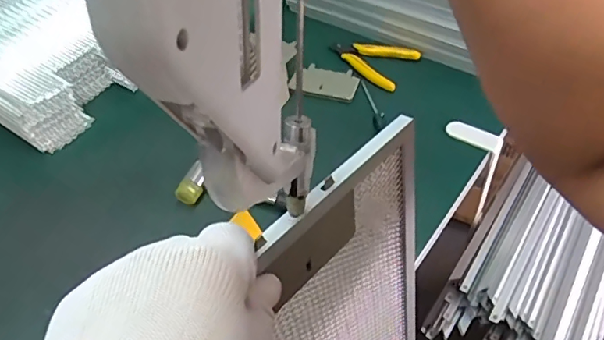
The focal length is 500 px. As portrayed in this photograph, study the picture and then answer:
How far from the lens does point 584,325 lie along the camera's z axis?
538 mm

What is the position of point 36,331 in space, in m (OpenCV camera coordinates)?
(-0.260, 0.158, 0.493)

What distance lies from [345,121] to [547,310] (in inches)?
12.33

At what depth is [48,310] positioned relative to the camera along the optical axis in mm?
506

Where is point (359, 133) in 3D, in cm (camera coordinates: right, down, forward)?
(6.8, -4.3, 60.0)

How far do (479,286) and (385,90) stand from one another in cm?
26.3

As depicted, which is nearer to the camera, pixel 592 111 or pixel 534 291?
pixel 592 111

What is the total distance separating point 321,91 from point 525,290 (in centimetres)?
33.4

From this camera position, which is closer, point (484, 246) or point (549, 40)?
point (549, 40)

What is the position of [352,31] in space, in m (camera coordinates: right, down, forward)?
(0.073, -0.200, 0.727)

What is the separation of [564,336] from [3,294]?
1.927 feet

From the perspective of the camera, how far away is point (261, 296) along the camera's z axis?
231mm

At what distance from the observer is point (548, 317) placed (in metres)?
0.557

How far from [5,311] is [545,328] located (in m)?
0.567

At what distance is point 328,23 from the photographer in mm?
743

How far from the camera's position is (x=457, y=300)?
2.018ft

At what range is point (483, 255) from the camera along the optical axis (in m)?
0.586

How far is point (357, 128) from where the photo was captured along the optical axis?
60.2 centimetres

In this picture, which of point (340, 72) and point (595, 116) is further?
point (340, 72)

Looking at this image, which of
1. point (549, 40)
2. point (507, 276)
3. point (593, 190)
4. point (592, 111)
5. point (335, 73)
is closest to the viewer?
point (549, 40)

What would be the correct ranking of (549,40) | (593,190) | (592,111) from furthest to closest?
(593,190) → (592,111) → (549,40)

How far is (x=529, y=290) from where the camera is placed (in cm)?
56.4

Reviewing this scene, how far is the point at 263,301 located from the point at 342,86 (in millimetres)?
446
